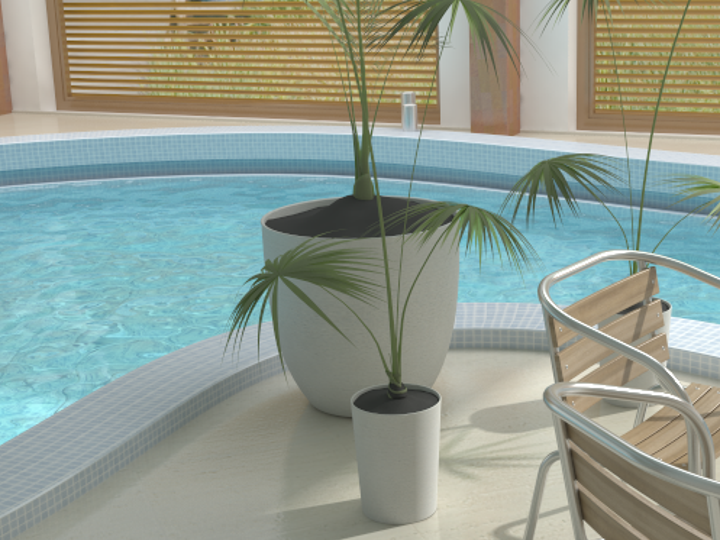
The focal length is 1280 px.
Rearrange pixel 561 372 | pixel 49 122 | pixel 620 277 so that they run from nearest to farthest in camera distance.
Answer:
pixel 561 372 → pixel 620 277 → pixel 49 122

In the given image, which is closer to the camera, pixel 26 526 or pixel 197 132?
pixel 26 526

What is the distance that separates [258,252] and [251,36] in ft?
13.9

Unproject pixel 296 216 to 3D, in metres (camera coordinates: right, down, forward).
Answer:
(-0.22, -0.18, 4.44)

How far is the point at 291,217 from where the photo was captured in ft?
14.5

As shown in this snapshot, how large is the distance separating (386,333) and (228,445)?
612 mm

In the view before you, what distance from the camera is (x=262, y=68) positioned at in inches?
446

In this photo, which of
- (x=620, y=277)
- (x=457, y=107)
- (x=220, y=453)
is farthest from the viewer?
(x=457, y=107)

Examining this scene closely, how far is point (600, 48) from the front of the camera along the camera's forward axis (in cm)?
998

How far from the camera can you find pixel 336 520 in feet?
11.6

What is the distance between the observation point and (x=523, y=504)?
3570 mm

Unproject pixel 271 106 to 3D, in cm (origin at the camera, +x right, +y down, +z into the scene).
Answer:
(-76, -141, 1113)

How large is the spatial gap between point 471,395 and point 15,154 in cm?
631

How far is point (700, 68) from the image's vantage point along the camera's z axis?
969cm

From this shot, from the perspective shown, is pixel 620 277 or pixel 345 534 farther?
pixel 620 277

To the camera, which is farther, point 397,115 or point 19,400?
point 397,115

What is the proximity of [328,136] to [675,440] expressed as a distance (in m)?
6.90

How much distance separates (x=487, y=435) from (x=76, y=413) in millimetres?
1328

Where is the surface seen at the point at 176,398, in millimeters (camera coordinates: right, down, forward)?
(-608, 427, 4276)

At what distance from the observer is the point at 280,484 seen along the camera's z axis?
3.77 metres

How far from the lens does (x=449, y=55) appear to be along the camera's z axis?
10.0 meters

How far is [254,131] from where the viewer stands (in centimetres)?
996

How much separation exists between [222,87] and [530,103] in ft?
26.8
